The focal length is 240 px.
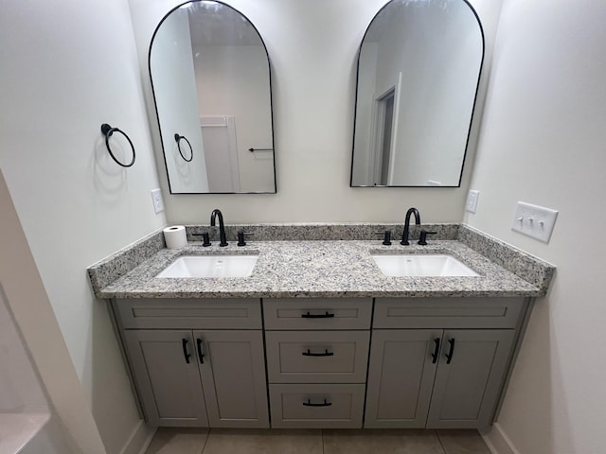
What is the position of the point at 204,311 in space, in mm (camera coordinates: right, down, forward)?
(-420, 360, 1021)

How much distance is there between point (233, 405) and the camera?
117 cm

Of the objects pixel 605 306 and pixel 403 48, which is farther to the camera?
pixel 403 48

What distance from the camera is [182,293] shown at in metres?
0.96

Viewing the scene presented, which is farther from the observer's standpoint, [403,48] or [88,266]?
[403,48]

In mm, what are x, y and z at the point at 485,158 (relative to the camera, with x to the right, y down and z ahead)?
(957, -361, 1263)

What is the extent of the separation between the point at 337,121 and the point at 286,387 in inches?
54.4

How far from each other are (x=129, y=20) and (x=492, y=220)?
81.1 inches

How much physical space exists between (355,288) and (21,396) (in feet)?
4.34

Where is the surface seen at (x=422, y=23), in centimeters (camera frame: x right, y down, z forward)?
(60, -103, 121)

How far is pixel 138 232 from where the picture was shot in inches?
48.4

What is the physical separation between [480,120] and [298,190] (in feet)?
3.45

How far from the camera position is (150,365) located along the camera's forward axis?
43.8 inches

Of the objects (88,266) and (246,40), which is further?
(246,40)

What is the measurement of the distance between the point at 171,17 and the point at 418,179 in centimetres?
155

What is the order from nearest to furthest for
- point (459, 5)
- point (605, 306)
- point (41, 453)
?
point (605, 306)
point (41, 453)
point (459, 5)

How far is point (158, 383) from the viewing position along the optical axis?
1.14m

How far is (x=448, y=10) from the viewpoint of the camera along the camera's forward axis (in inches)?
46.9

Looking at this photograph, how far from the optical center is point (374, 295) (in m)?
0.96

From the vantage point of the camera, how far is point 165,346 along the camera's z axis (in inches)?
42.5

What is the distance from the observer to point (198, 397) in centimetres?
116

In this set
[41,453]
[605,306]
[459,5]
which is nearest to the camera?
[605,306]

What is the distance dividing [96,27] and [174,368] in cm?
149
